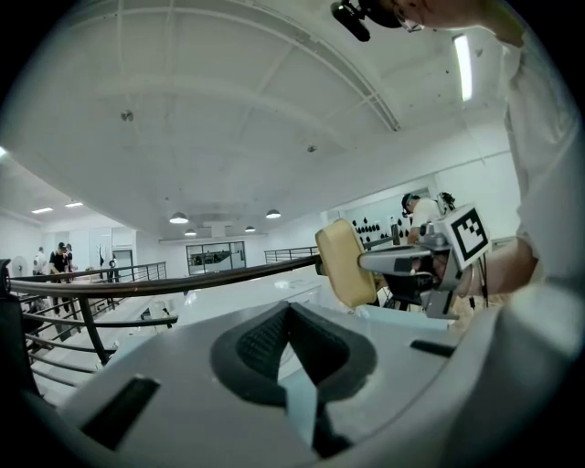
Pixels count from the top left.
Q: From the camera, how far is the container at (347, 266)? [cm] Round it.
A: 22 cm
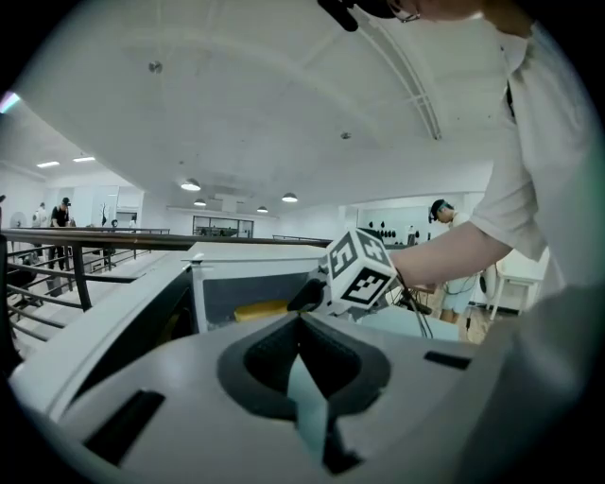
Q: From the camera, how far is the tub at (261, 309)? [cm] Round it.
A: 37 cm
